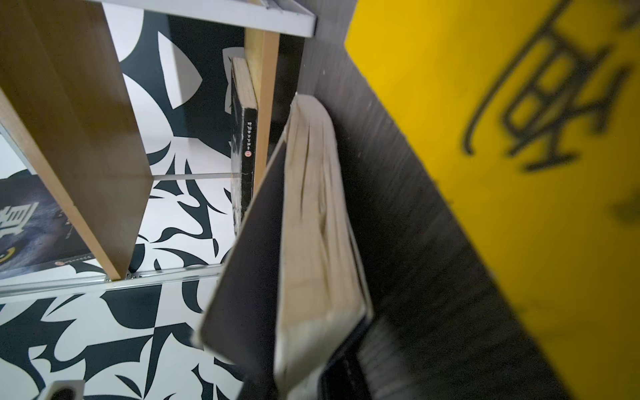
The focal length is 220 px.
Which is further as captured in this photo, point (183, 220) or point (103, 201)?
point (183, 220)

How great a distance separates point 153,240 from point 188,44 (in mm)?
513

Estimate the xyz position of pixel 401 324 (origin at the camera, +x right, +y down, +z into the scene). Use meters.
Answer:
(0.037, 0.044, 0.086)

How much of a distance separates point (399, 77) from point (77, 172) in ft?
0.94

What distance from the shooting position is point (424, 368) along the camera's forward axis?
0.08 meters

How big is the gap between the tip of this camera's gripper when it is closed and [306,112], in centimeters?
9.8

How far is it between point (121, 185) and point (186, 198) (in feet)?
0.96

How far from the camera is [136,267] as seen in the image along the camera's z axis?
715mm

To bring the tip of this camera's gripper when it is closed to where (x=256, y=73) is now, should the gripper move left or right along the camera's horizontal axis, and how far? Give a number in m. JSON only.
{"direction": "left", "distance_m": 0.042}

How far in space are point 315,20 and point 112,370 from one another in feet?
2.80

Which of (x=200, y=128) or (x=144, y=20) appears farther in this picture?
(x=200, y=128)

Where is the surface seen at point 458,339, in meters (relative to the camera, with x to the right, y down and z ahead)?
(0.044, 0.037, 0.064)

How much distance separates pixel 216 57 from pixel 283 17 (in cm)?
31.0

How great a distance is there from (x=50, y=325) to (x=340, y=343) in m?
0.95

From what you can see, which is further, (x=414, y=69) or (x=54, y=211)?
(x=54, y=211)

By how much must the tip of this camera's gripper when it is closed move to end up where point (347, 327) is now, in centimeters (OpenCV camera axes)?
(1.0, -2.4, -4.4)

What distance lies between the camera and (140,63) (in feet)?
1.25

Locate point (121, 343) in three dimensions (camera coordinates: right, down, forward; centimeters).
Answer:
(-51.3, 36.9, 62.7)

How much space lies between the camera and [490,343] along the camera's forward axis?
56 millimetres

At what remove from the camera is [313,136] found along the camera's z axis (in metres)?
0.10

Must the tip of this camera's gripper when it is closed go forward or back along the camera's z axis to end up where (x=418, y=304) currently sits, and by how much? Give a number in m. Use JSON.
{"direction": "back", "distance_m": 0.017}

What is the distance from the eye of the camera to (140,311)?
0.69 meters

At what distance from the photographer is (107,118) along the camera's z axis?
0.27m

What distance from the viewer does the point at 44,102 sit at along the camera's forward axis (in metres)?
0.18

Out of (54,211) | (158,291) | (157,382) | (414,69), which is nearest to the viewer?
(414,69)

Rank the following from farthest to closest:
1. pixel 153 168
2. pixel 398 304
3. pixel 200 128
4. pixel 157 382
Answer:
pixel 157 382, pixel 153 168, pixel 200 128, pixel 398 304

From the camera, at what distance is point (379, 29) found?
7.1 cm
